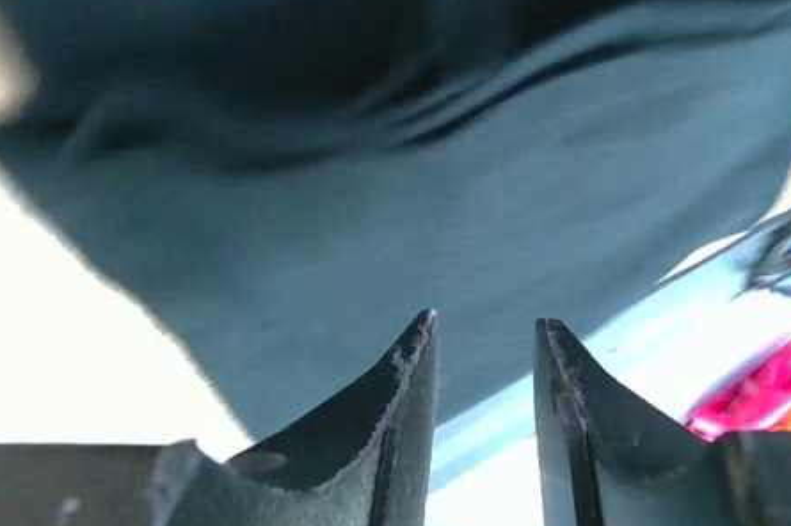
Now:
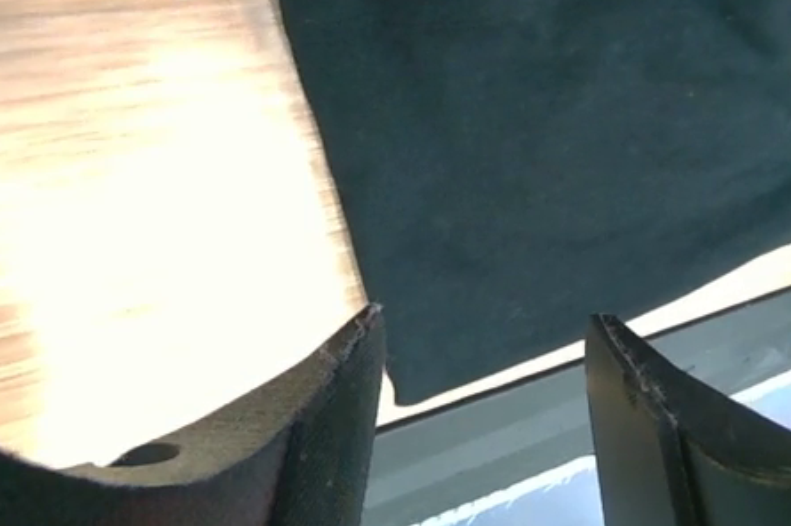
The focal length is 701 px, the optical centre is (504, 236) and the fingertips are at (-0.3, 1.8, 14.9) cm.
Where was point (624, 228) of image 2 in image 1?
[537, 282]
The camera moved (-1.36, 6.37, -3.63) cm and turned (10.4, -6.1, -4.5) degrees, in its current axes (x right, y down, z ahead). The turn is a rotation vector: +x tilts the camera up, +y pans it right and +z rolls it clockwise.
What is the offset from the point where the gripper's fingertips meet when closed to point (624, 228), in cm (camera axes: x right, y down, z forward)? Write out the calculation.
Same point in image 1: (537, 282)
Lens distortion: small
With the camera's turn undone = (537, 282) rotated by (-10.4, 6.1, 4.5) degrees = (606, 420)
Shift in y = 420 − 228 = 192 px
Pixels from centre = 420 − 236 = 184 px
Depth = (focal length × move down − pixels from centre × move ahead) / shift = (701 × 6.37 − 184 × (-3.63)) / 192 = (4465.37 − (-667.92)) / 192 = 5133.29 / 192 = 26.7 cm
Right of the camera = (x − centre x) × depth / focal length = (624 − 504) × 26.7 / 701 = 4.6 cm
Down from the camera = (y − centre y) × depth / focal length = (228 − 236) × 26.7 / 701 = -0.3 cm
Offset = (right, down, depth) − fingertips = (4.6, -0.3, 26.7) − (-0.3, 1.8, 14.9) = (4.9, -2.1, 11.8) cm
Would closing now pinch that exact spot? no
